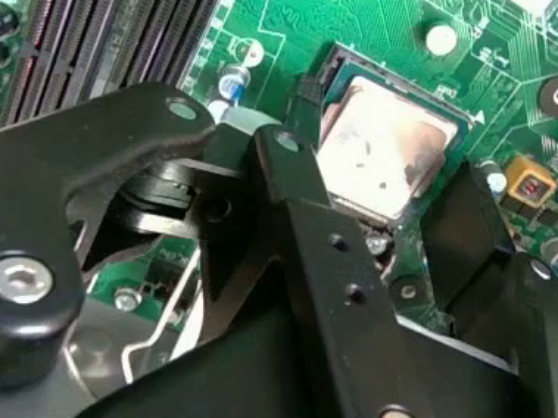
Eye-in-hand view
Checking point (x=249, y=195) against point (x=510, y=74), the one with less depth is point (x=249, y=195).
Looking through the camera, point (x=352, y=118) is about 14.5 centimeters away.
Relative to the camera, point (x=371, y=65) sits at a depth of 14.3 centimeters.
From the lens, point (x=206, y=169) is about 10.9 centimeters away.
